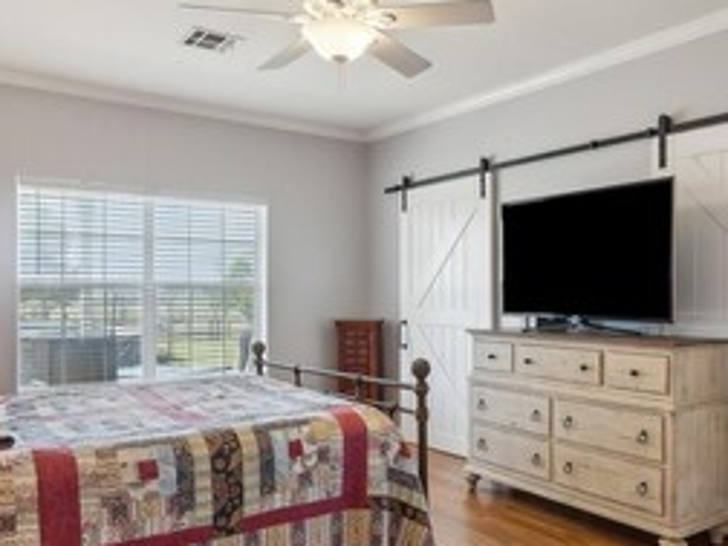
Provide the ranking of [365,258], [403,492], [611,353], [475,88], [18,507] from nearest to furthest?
[18,507]
[403,492]
[611,353]
[475,88]
[365,258]

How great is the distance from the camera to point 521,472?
3.82 meters

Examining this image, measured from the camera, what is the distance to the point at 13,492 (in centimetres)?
202

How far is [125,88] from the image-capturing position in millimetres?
4787

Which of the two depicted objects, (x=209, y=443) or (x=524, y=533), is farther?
(x=524, y=533)

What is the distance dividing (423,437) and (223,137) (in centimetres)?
333

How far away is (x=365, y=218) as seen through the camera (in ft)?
19.8

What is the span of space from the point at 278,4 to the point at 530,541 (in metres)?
2.92

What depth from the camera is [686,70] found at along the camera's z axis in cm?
355

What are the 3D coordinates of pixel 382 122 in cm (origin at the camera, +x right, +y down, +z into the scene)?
(20, -123, 566)

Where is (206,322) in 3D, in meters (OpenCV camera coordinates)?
(-1.18, 0.40, 5.32)

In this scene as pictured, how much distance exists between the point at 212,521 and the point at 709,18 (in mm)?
3307

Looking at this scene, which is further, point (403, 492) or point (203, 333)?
point (203, 333)

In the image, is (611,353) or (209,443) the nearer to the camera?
(209,443)

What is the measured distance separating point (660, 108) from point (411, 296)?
247 centimetres

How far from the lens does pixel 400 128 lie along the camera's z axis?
5631 mm

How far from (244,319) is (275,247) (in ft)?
2.09

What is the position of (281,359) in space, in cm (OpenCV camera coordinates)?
(-64, 72, 558)

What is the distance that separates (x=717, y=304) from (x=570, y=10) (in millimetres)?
1684

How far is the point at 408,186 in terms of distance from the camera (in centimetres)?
550

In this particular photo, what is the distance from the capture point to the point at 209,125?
5.27 m

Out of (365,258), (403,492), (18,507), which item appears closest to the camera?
(18,507)

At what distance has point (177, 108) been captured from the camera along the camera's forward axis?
5.09 meters
